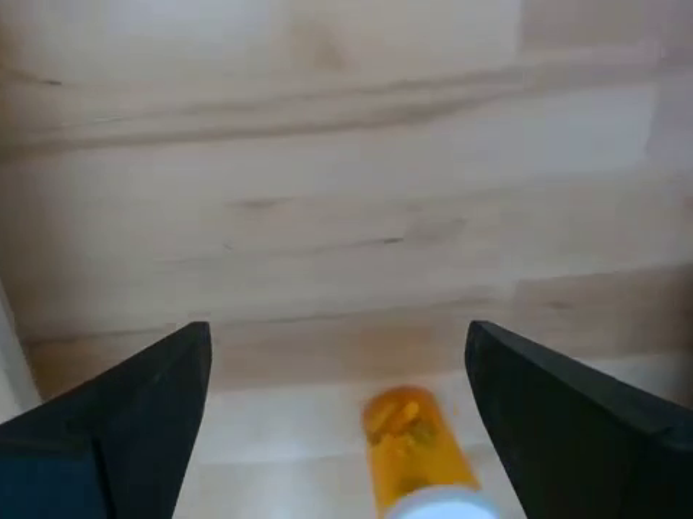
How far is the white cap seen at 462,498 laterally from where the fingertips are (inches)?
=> 1.8 inches to the right.
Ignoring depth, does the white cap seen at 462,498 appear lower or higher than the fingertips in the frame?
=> Lower.
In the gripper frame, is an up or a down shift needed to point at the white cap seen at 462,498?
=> Down.
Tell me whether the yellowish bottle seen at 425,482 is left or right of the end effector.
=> Right.
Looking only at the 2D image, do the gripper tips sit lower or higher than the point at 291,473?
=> Higher.
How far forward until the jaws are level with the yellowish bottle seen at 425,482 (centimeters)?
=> Roughly 3.7 centimeters.
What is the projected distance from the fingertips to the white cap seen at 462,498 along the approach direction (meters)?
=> Roughly 0.026 meters.
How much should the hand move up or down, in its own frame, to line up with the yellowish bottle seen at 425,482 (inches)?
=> 3.2 inches down.
